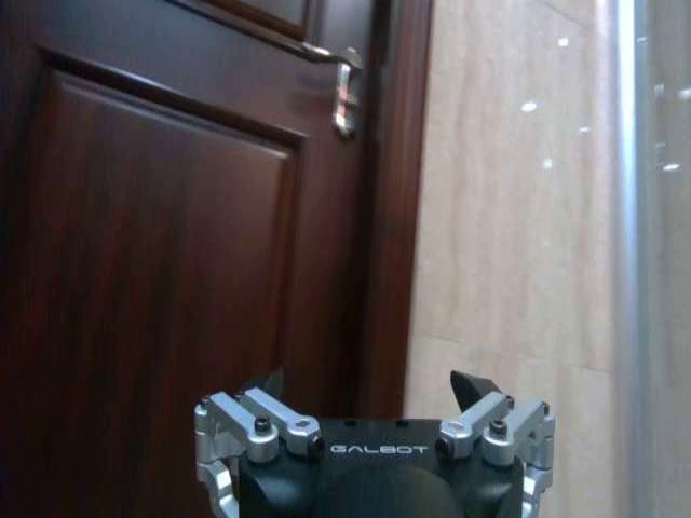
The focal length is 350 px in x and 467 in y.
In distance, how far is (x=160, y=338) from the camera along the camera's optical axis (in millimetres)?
558

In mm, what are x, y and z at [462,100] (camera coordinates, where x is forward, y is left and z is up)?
(685, -214, 243)

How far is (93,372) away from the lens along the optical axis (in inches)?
20.61

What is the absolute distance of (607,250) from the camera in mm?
773

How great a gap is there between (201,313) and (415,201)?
38.6 centimetres

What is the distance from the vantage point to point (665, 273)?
0.826 m

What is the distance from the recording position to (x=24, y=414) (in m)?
0.492

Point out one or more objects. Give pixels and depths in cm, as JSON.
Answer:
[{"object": "dark door", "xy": [162, 248], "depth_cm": 57.1}]

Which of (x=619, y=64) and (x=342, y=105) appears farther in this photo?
(x=619, y=64)

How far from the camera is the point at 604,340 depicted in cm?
73.7

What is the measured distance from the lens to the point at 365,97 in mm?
712

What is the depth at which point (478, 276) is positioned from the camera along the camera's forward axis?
649mm

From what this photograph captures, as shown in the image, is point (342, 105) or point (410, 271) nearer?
point (410, 271)

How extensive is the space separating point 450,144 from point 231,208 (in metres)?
0.414

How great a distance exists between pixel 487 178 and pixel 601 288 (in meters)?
0.326

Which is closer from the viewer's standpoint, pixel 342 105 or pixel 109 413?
pixel 109 413

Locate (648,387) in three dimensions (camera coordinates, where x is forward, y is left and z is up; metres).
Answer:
(0.703, -0.590, -0.182)

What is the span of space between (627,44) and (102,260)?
45.34 inches
